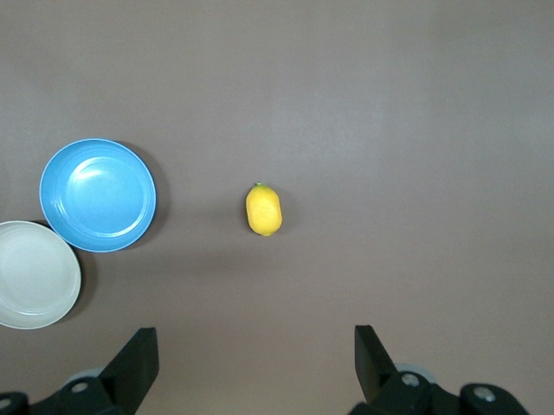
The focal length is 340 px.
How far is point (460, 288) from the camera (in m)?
0.637
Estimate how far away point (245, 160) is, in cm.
59.7
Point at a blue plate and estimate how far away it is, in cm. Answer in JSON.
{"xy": [97, 192], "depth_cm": 59.0}
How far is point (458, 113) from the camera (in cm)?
59.8
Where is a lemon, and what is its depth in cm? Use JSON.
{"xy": [264, 215], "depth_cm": 54.8}
